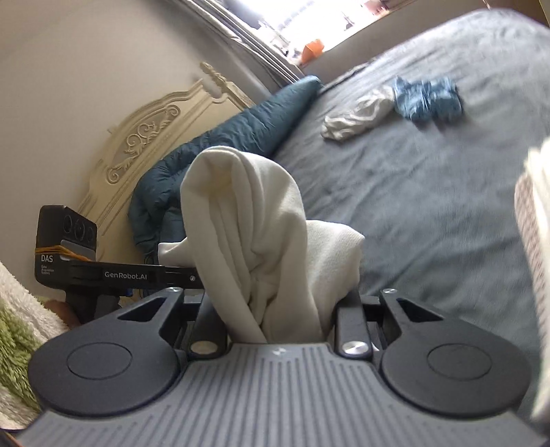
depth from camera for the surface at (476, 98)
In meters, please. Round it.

0.48 meters

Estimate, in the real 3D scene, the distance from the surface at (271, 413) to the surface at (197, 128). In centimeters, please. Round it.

190 centimeters

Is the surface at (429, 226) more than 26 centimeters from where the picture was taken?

yes

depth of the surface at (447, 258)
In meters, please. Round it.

0.36 meters

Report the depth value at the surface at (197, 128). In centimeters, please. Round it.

171 centimeters

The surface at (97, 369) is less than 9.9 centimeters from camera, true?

yes

